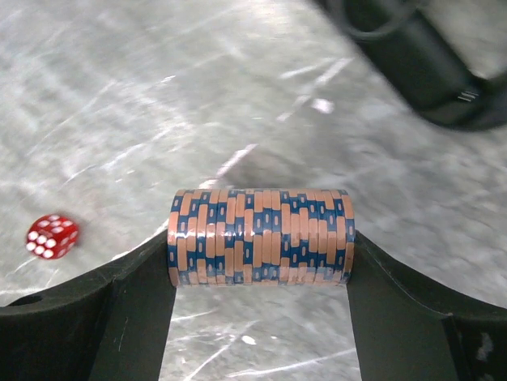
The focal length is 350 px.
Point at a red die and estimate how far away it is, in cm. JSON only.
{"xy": [52, 234], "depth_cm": 18.0}
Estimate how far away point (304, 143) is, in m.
0.169
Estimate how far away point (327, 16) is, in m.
0.149
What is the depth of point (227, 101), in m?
0.165
